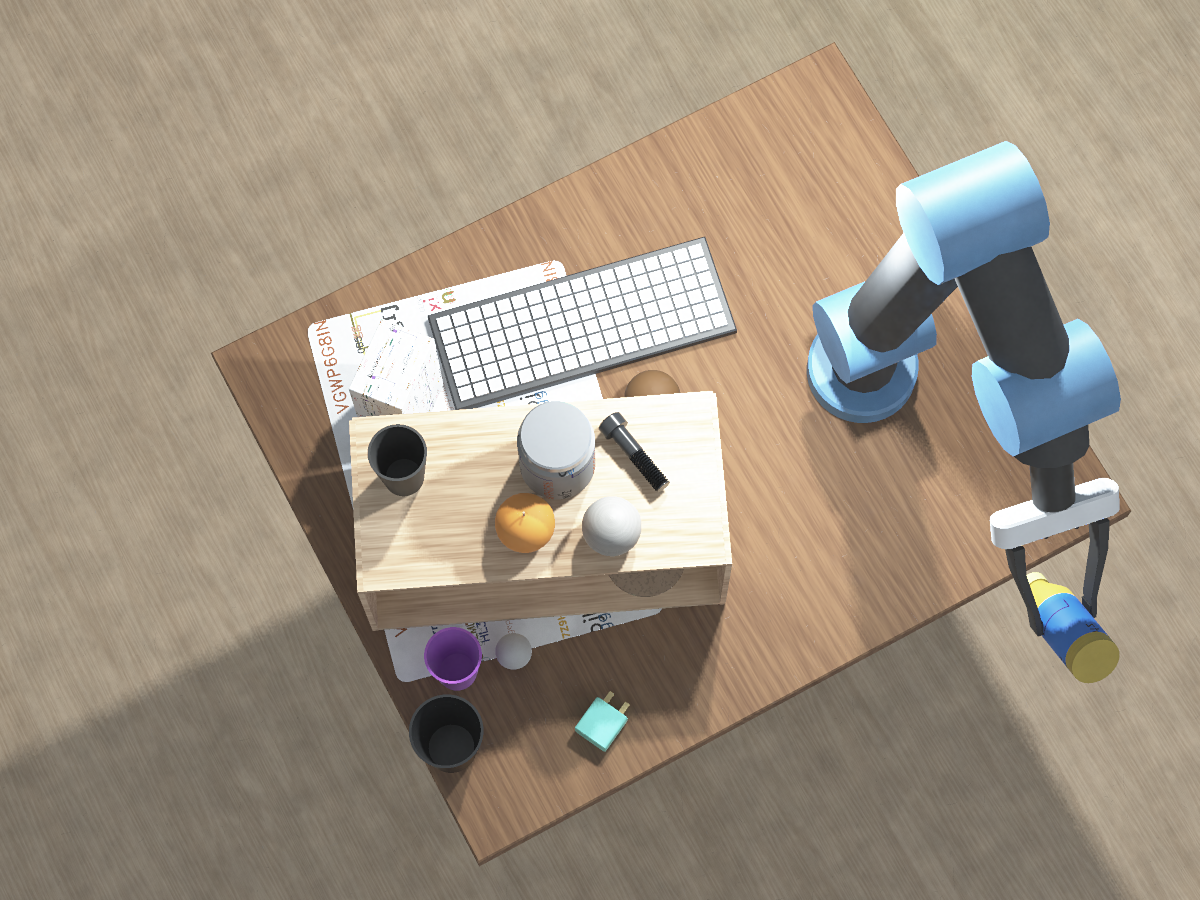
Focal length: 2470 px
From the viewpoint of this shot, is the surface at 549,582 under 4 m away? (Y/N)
Y
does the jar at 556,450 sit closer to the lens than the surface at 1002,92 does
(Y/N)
Y
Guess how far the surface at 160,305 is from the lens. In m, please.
4.05 m
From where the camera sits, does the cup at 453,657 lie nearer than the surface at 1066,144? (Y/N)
Y
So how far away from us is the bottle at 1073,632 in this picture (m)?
2.55 m
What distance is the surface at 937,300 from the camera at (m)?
2.56 m
